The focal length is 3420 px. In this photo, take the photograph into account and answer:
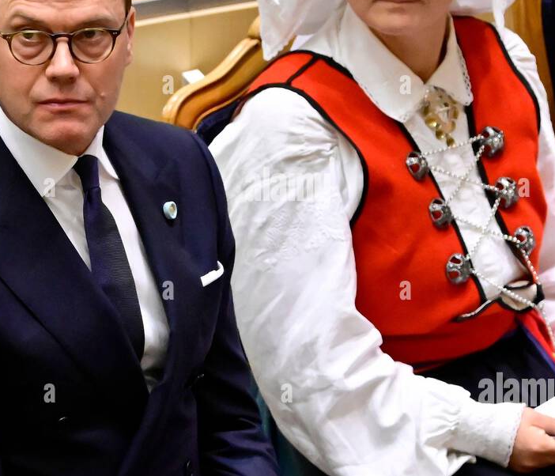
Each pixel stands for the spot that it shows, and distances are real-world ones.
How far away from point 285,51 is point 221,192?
111cm

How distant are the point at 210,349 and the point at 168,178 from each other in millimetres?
233

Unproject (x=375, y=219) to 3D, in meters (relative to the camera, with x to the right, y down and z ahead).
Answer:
(0.13, -0.03, 4.62)

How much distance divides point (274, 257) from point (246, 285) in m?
0.06

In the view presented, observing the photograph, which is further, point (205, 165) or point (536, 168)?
point (536, 168)

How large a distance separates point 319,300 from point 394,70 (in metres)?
0.42

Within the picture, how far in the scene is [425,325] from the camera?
468 centimetres

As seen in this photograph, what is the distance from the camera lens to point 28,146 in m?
3.76

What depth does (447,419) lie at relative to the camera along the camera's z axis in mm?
4543

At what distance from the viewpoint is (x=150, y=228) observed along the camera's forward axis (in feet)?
12.9

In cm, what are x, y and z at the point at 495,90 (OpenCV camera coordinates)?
(31, -21, 490)

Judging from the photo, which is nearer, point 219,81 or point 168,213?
point 168,213

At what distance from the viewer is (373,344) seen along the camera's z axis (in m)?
4.52

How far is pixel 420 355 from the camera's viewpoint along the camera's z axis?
4750mm

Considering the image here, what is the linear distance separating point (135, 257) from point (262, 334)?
629 mm

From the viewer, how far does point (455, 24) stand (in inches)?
196

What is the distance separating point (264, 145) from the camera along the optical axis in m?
4.53

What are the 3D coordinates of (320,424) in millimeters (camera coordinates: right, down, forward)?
(57, 244, 4493)

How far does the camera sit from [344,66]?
4.69 metres

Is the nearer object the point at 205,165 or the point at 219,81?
the point at 205,165

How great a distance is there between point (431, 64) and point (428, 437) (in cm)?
59
